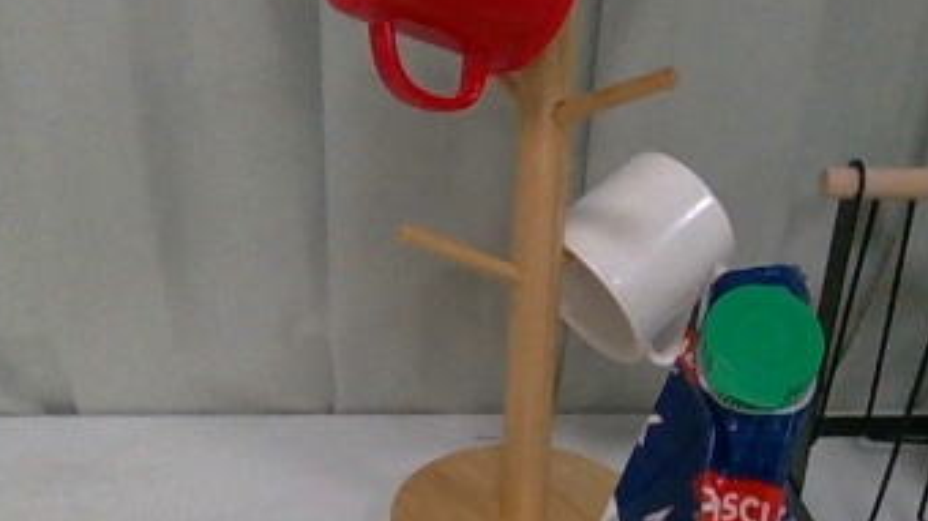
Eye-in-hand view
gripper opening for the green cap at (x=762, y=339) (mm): 30
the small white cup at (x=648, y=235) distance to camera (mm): 450
